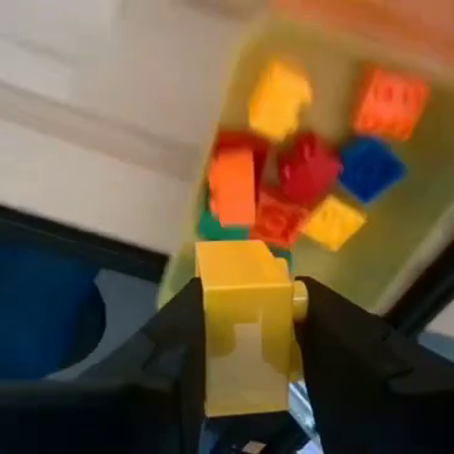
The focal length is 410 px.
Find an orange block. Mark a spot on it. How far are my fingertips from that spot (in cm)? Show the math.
Where the fingertips would meet: pixel (260, 297), depth ≈ 10.9 cm
Orange block: pixel (386, 115), depth ≈ 22.2 cm
Forward = object depth − fingertip depth = 22.2 − 10.9 = 11.3 cm
Right of the fingertips ≈ 8.0 cm
Down from the fingertips ≈ -8.0 cm
Total distance = √(forward² + right² + down²) = √(11.3² + 8.0² + (-8.0)²) = 16.0 cm
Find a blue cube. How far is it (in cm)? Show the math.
Location: (375, 169)
Opposite edges: (343, 185), (389, 149)
Apparent size = √((389 − 343)² + (185 − 149)²) = 58 px
Physical size ≈ 3.3 cm
Distance = focal length × physical size ÷ apparent size = 410 × 3.3 ÷ 58 = 23.3 cm
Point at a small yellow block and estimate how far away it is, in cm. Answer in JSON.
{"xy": [336, 221], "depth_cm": 26.6}
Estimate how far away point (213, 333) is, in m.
0.086
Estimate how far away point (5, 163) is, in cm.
27.2
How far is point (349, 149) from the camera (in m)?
0.242
